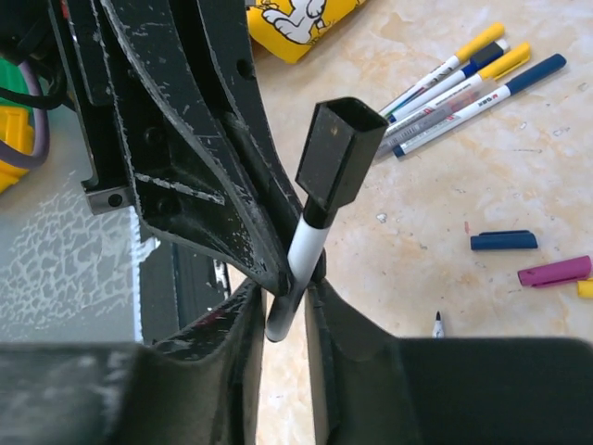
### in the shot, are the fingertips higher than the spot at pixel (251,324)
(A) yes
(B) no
A

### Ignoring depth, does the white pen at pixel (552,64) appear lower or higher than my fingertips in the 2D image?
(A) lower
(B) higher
B

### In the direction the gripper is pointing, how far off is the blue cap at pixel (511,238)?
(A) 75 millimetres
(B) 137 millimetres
A

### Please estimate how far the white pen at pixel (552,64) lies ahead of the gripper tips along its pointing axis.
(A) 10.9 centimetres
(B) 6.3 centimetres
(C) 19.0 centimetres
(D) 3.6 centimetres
C

